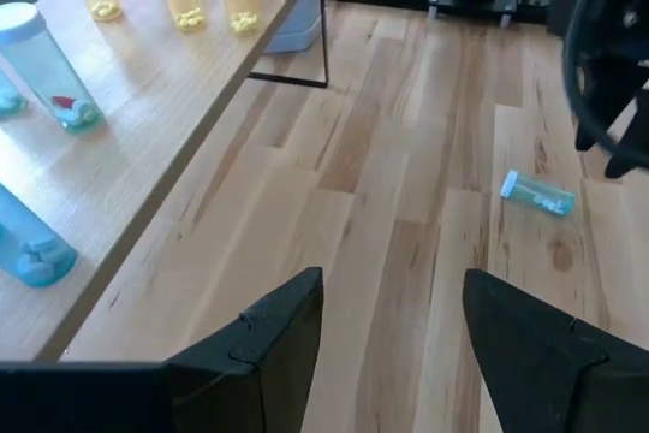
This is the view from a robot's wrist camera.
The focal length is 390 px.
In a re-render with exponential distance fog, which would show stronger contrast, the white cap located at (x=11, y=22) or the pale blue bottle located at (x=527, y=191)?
The white cap

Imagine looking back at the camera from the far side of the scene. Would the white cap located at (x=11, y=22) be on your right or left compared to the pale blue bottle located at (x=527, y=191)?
Right

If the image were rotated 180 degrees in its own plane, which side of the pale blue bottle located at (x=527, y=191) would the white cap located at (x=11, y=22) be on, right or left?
Right

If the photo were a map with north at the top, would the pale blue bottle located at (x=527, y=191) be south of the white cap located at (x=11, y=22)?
Yes

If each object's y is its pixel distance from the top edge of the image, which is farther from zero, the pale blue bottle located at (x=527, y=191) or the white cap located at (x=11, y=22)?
The pale blue bottle

